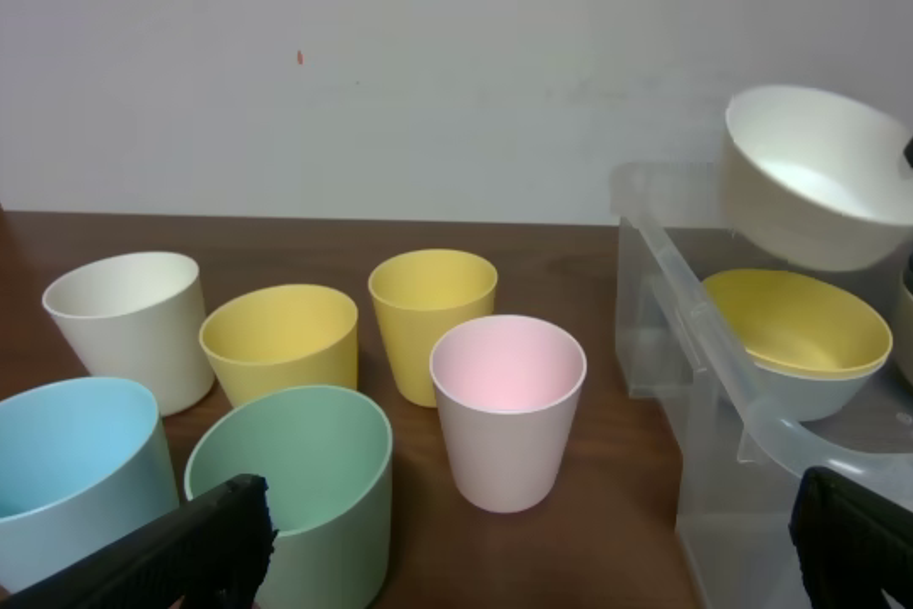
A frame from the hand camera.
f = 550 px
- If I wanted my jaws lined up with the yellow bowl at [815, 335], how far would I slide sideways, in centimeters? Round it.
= right by 20
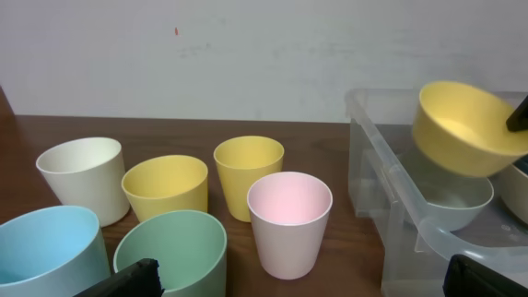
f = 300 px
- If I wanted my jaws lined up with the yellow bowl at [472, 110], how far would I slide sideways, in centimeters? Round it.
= right by 20
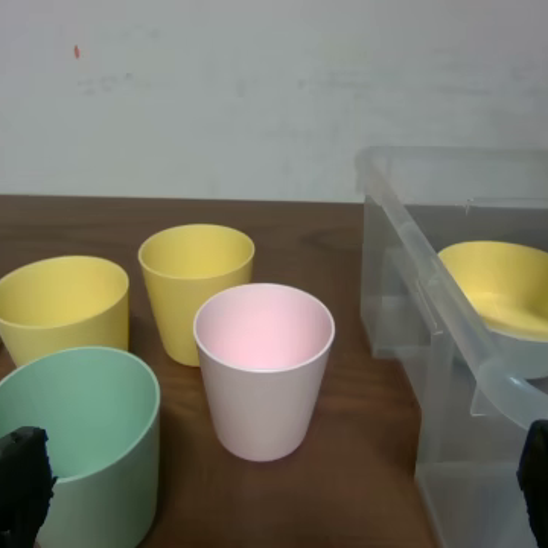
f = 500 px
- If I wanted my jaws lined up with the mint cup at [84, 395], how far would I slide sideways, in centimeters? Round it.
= left by 10
